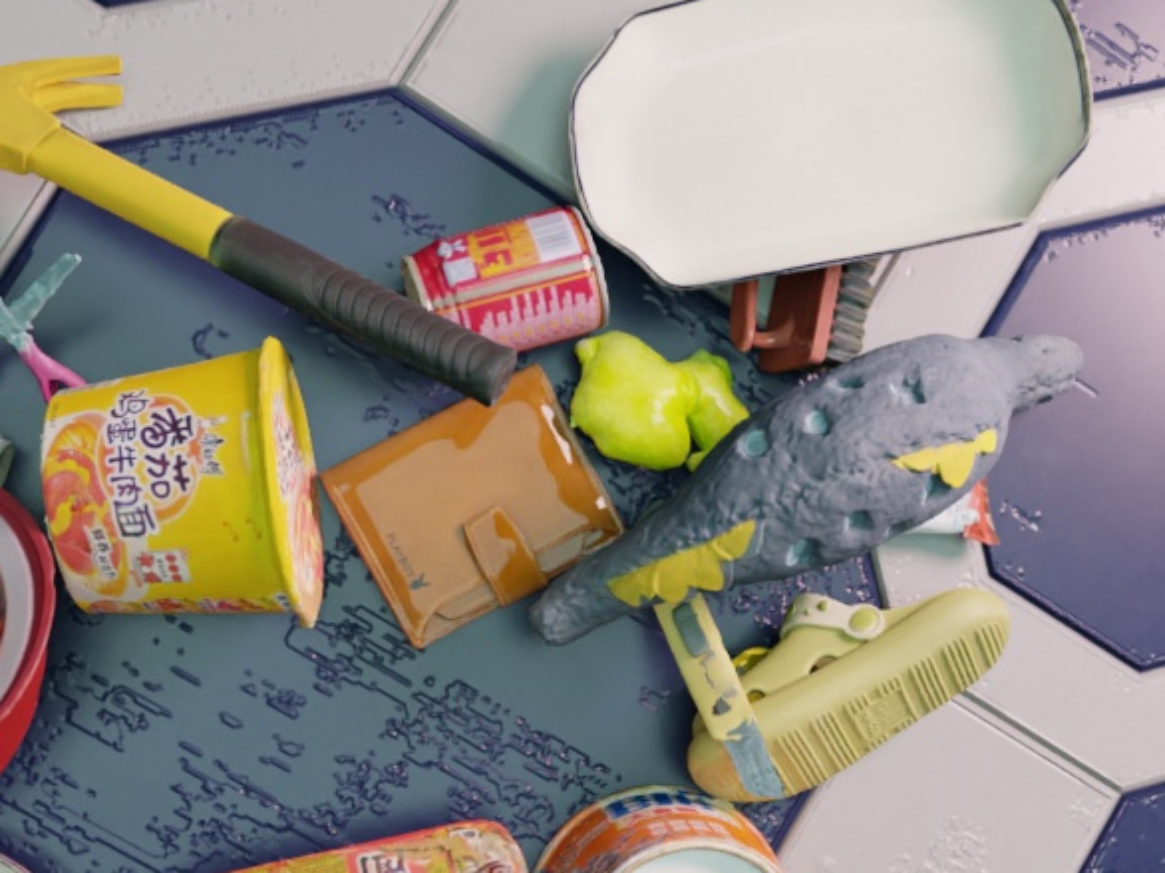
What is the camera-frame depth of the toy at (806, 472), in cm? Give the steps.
Opposite edges: (529, 619), (1079, 346)
Actual size across the line of sight: about 31.5 cm
Size in pixels = sqrt((1079 - 529)^2 + (619 - 346)^2) = 614 px
Focal length: about 1820 px
Depth = focal length * actual size / size in pixels = 1820 * 31.5 / 614 = 93.4 cm
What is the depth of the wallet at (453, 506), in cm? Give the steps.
Opposite edges: (364, 563), (583, 450)
Actual size across the line of sight: about 13.0 cm
Size in pixels = sqrt((583 - 364)^2 + (563 - 450)^2) = 246 px
Depth = focal length * actual size / size in pixels = 1820 * 13.0 / 246 = 96.2 cm
